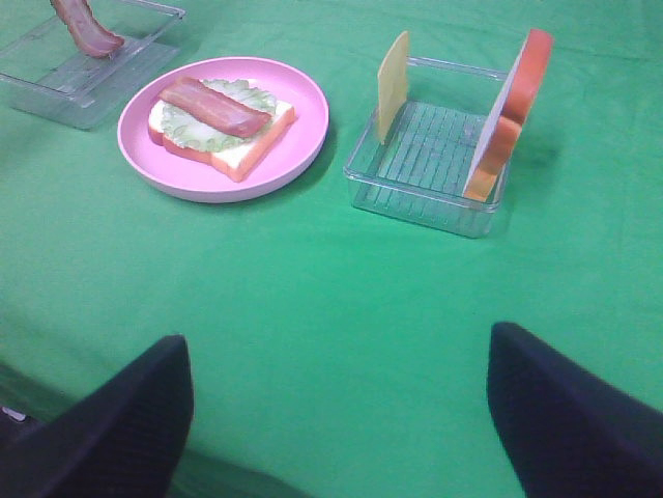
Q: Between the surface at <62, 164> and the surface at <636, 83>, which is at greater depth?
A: The surface at <636, 83>
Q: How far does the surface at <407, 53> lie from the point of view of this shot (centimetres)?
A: 53.9 cm
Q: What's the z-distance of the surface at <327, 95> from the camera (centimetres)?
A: 59.2 cm
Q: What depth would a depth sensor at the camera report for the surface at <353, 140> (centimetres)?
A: 54.1 cm
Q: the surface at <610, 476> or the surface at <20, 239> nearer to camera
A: The surface at <610, 476>
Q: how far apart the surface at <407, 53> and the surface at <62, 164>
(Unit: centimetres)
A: 36.6 cm
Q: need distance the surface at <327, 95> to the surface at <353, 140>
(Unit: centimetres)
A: 8.3 cm
